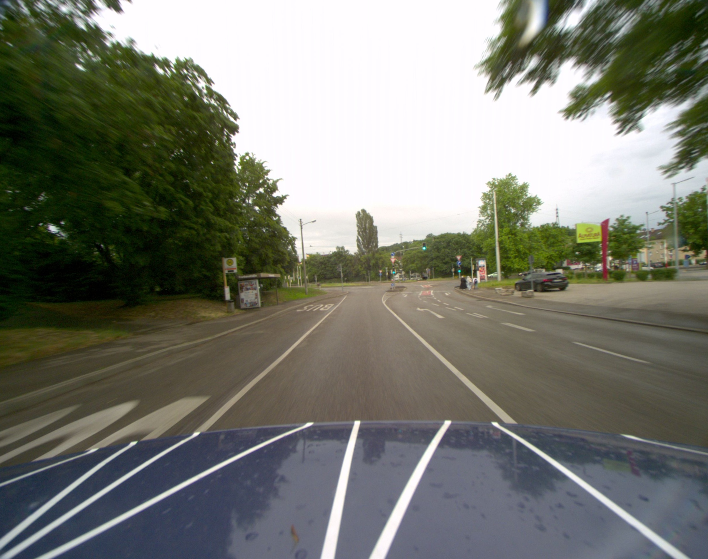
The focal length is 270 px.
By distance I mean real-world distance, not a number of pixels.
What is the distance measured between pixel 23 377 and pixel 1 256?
24.3ft

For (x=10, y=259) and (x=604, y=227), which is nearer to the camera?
(x=10, y=259)

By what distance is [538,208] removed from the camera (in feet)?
133

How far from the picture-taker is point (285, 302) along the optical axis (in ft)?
83.4

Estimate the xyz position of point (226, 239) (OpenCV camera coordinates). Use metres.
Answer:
(-7.74, -2.43, 16.44)

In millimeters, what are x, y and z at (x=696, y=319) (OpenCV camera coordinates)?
(9622, 1135, 7338)

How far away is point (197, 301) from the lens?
56.8 feet

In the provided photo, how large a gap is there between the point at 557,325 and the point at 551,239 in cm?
7988

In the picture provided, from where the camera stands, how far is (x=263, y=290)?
26416mm

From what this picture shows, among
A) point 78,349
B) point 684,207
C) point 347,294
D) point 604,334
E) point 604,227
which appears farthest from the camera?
point 684,207

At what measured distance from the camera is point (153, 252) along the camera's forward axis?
50.0 feet

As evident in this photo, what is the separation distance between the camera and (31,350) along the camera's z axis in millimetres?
6891

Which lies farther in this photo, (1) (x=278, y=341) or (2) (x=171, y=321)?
(2) (x=171, y=321)

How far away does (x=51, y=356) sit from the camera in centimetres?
711

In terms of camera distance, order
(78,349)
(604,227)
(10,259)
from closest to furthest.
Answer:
(78,349) < (10,259) < (604,227)

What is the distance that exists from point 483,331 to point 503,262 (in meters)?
37.9

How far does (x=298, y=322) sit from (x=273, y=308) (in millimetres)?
7546

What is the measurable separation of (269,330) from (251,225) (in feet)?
56.7

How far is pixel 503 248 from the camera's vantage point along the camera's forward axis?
1592 inches

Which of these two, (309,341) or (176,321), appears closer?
(309,341)

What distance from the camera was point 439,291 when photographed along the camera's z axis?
1224 inches

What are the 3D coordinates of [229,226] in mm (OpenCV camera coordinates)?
(-7210, -3044, 15745)

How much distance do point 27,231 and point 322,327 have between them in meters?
13.5
